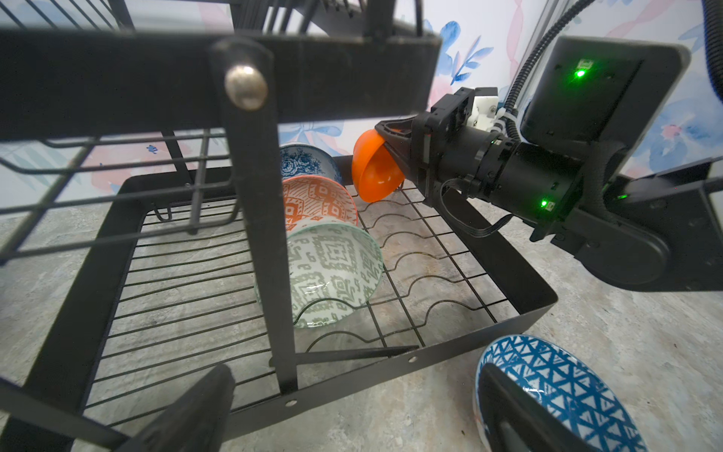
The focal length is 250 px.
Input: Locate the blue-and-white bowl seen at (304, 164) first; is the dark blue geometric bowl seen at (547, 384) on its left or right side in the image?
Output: right
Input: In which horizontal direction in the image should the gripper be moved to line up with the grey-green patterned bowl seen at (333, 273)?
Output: left
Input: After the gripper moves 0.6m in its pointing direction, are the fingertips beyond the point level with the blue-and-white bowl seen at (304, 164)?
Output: Yes.
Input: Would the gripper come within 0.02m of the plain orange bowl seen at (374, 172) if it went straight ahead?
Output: No.
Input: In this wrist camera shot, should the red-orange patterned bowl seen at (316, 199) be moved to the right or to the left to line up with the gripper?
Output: right
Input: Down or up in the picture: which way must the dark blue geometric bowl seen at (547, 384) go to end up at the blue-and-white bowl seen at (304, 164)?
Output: up
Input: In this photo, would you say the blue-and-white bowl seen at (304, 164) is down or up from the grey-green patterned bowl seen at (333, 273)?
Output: up
